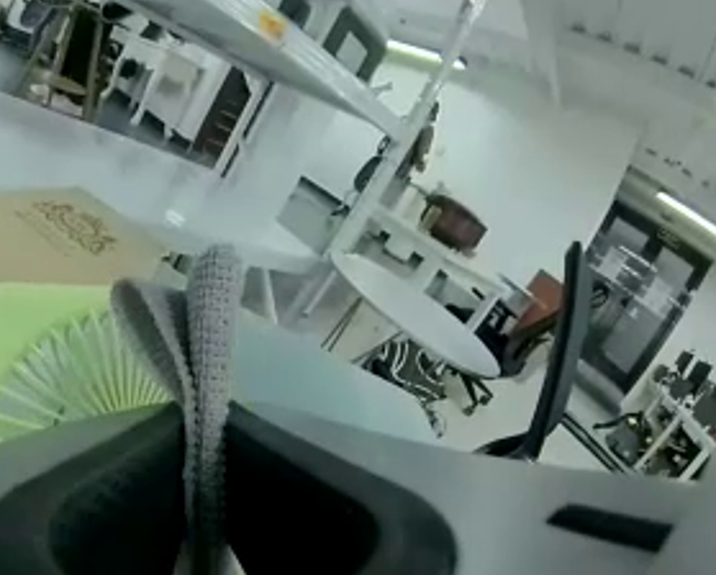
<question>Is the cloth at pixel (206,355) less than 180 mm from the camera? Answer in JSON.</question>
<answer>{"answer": true}</answer>
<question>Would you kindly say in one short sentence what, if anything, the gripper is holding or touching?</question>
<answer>The gripper appears to be holding a folded piece of grey woven fabric.</answer>
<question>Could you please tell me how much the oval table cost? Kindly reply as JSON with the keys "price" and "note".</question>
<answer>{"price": null, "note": "I'm sorry, but the table's price can't be told from the photo."}</answer>
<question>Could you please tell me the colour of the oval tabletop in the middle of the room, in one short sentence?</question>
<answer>The oval tabletop is white.</answer>
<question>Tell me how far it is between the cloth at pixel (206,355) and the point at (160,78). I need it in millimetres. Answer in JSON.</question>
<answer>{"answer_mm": 3881}</answer>
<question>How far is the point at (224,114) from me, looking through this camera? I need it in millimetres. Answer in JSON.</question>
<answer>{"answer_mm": 3303}</answer>
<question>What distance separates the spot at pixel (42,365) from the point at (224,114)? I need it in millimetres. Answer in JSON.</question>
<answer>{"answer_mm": 3778}</answer>
